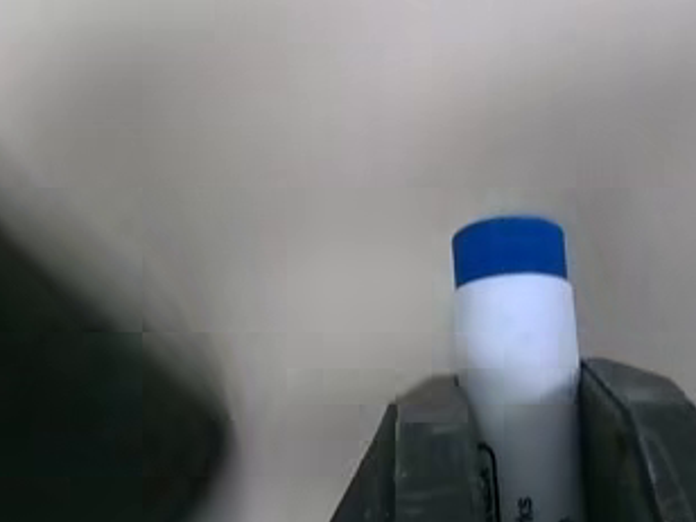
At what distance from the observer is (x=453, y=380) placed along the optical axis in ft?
0.319

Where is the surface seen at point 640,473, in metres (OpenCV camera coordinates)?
(0.024, 0.018, 0.071)

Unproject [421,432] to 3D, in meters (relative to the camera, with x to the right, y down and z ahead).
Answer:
(0.007, 0.016, 0.081)

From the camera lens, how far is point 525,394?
9.3 cm

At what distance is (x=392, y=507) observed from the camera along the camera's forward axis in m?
0.073

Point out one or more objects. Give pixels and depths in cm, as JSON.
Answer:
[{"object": "white marker", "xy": [516, 322], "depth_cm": 9.6}]

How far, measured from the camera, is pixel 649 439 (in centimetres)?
7.5

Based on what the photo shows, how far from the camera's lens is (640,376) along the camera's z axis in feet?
0.298

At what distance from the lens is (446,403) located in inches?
3.46

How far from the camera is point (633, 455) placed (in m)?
0.074

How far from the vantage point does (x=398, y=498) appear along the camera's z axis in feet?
0.237
